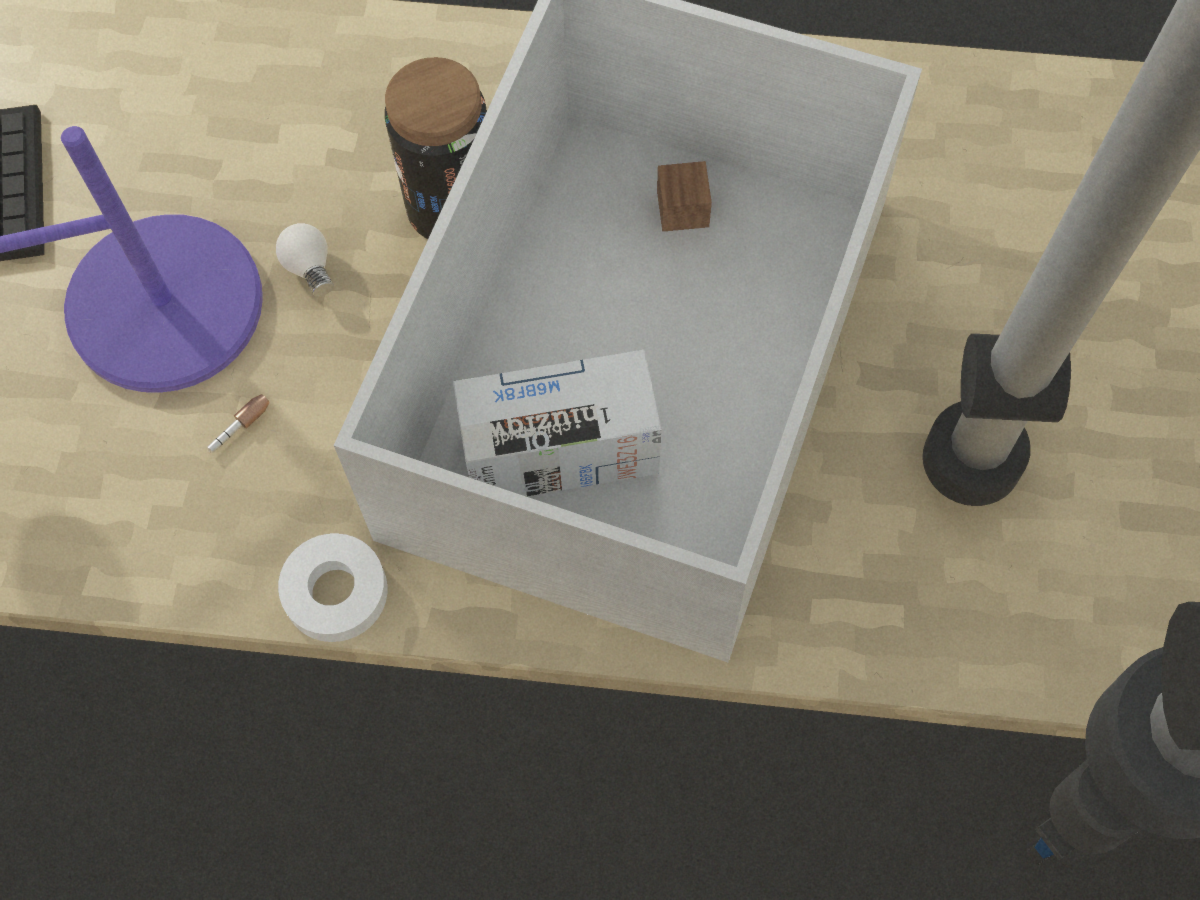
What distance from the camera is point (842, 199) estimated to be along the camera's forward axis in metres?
1.237

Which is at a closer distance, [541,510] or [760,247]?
[541,510]

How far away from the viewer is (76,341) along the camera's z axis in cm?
118.6

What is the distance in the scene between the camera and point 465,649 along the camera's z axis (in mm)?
1107

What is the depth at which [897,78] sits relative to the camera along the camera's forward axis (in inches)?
42.79

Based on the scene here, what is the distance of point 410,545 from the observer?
1117 mm

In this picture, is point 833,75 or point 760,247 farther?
point 760,247

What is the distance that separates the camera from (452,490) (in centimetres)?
97.9

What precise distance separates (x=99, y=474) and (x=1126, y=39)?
1.751 m

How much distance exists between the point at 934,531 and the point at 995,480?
56 millimetres

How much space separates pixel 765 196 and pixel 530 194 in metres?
0.178

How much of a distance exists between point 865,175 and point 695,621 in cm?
37.3

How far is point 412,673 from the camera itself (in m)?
2.010

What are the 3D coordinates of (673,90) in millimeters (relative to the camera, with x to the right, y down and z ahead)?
(53, -262, 1188)

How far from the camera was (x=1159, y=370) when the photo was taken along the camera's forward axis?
3.876 feet

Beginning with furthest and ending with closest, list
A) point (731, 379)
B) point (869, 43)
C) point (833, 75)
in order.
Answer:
point (869, 43)
point (731, 379)
point (833, 75)

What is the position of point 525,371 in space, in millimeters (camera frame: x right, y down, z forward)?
(-50, -53, 1097)
